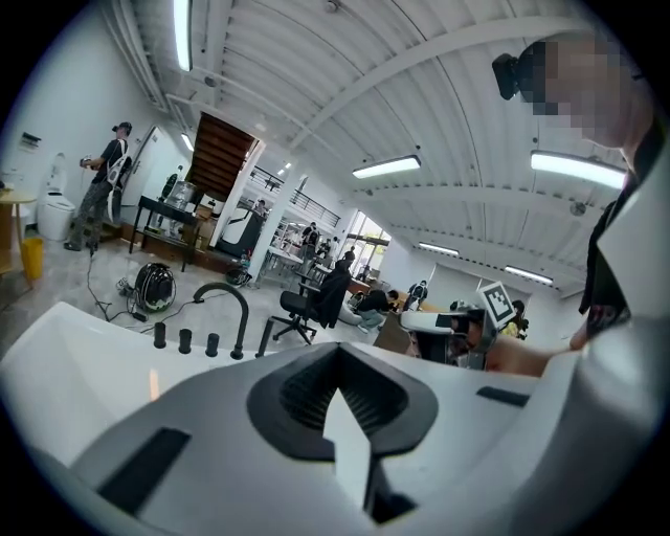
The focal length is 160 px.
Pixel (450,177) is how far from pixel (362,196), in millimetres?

2030 mm

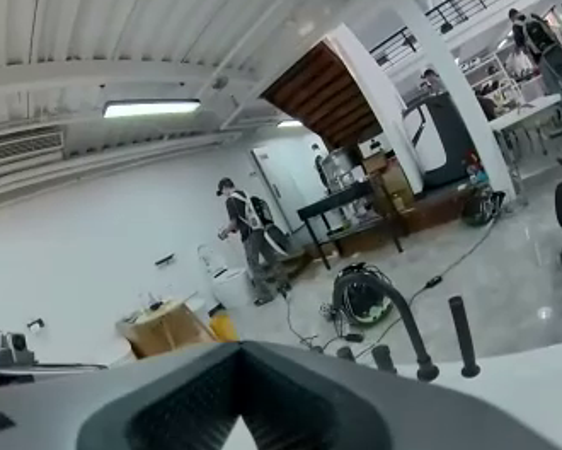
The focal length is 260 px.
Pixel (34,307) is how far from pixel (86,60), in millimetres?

2436 mm

